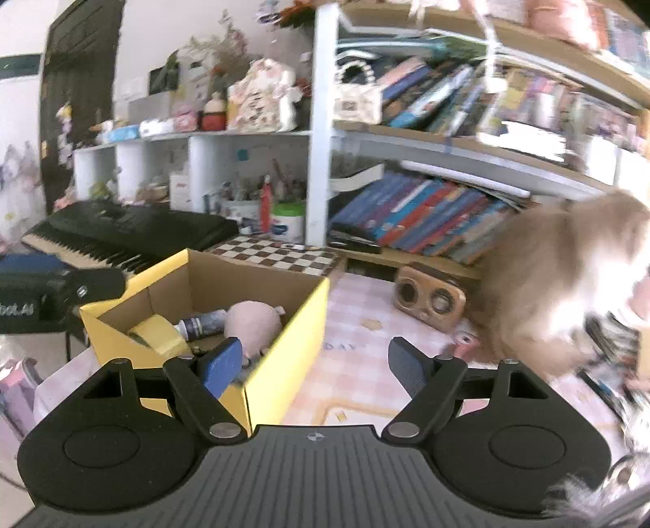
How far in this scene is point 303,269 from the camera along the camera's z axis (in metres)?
0.585

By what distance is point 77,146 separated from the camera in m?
1.299

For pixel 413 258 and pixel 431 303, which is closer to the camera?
pixel 431 303

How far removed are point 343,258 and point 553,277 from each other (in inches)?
16.82

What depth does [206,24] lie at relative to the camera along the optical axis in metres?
0.816

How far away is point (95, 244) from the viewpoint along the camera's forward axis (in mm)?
714

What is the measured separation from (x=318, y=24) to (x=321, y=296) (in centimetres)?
57.4

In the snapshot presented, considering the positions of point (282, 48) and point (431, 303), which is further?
point (282, 48)

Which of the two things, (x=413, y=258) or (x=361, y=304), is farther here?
(x=413, y=258)

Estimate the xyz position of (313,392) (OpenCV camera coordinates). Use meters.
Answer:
(0.000, 0.154, 0.361)

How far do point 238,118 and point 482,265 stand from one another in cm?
63.4

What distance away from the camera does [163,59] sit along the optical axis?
0.938 meters

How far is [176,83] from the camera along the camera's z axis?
950 millimetres

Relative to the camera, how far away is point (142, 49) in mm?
952

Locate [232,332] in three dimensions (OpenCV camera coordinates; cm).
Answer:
(-10.2, 7.8, 36.9)

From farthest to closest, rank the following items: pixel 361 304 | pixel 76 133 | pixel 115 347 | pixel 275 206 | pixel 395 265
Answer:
pixel 76 133 → pixel 275 206 → pixel 395 265 → pixel 361 304 → pixel 115 347

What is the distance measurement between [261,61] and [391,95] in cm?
30.1

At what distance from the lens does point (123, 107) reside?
3.606 ft

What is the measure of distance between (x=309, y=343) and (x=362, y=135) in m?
0.543

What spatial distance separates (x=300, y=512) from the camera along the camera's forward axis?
0.036 m

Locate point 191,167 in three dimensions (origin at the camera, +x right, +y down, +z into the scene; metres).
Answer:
(-0.361, -0.304, 0.817)

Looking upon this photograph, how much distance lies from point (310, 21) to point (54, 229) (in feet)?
3.682

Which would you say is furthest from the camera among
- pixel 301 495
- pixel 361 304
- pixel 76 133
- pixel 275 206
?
pixel 76 133
